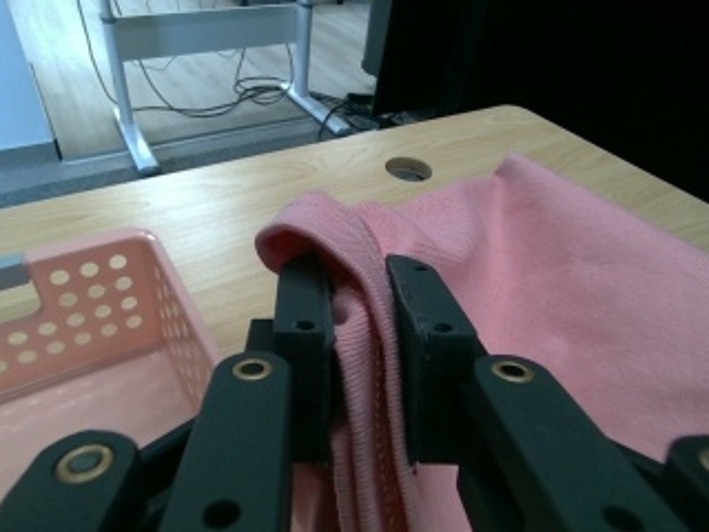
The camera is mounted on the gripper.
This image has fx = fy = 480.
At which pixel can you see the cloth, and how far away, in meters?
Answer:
(357, 289), 0.09 m
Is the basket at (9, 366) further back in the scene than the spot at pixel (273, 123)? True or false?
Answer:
false
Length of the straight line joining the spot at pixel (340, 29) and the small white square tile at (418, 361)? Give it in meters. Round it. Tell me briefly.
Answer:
I can't find the small white square tile in this picture.
